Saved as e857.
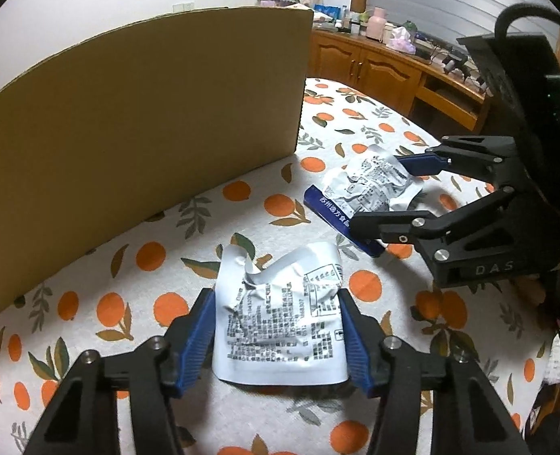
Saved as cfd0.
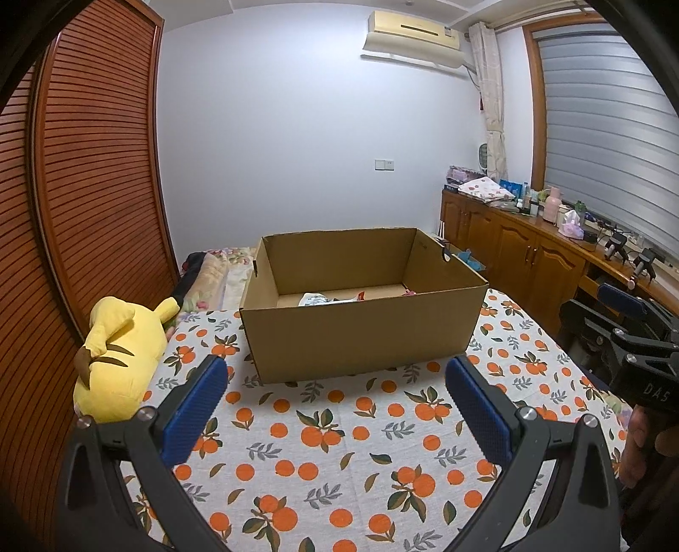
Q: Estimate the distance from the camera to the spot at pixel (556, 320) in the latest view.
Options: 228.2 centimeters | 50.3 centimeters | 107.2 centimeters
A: 107.2 centimeters
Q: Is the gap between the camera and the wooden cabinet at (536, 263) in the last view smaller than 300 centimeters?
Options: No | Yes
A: Yes
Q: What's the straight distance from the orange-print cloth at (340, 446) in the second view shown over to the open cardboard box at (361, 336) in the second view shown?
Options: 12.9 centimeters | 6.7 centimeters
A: 12.9 centimeters
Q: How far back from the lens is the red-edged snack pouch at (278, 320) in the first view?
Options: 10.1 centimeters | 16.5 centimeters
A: 10.1 centimeters
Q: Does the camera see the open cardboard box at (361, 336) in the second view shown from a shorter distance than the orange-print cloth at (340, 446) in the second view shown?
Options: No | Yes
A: No
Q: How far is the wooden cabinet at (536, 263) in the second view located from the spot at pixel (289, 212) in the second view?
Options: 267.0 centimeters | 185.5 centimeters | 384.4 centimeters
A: 185.5 centimeters
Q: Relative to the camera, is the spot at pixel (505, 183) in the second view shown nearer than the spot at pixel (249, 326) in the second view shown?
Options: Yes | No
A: No
